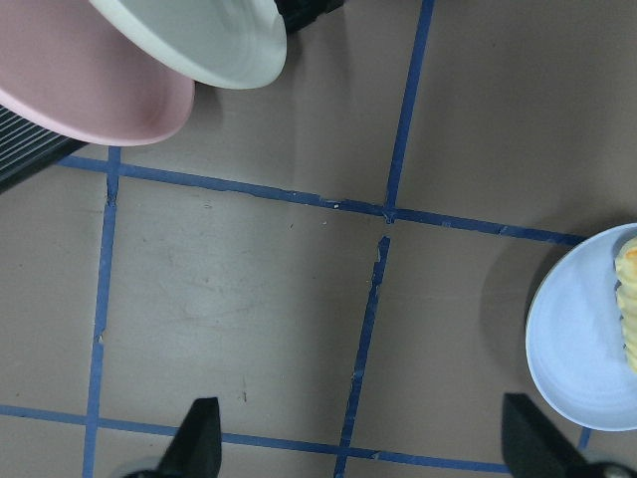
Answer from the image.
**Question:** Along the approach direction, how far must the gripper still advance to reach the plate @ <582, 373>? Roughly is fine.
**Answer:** 277 millimetres.

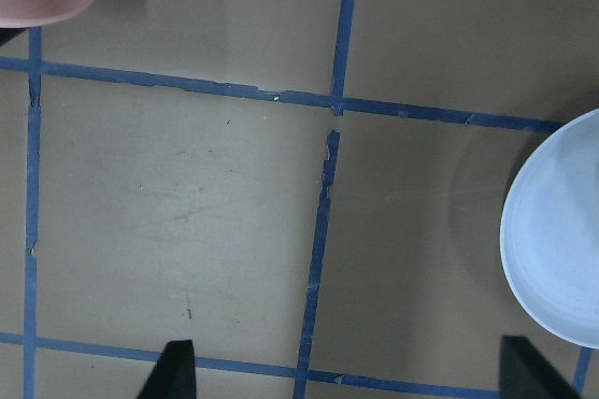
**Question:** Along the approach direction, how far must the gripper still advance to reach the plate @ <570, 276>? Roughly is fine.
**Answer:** 248 millimetres.

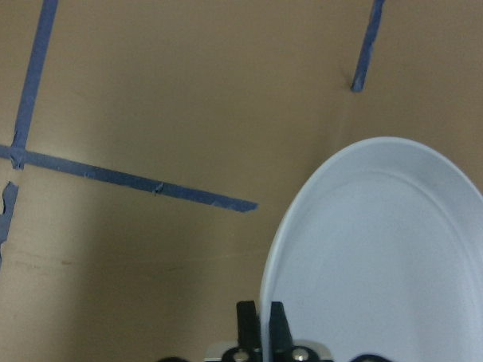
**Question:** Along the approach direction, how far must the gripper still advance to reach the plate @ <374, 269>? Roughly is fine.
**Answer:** 37 millimetres.

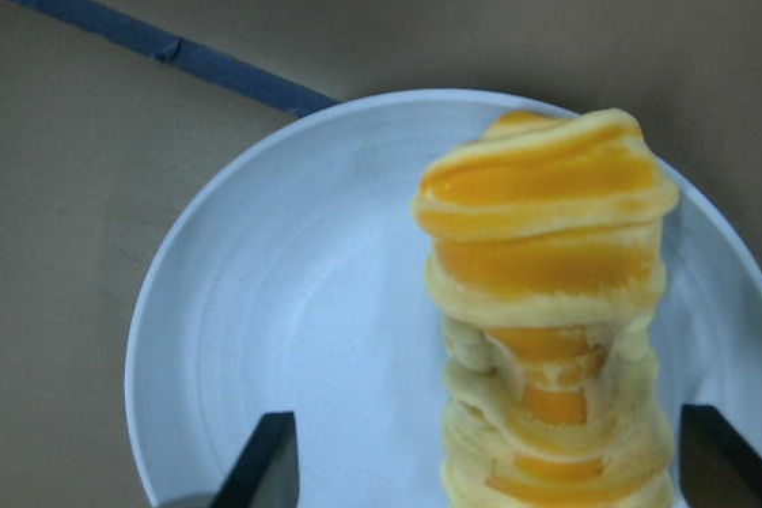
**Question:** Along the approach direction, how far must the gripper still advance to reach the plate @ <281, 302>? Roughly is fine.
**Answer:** 50 millimetres.

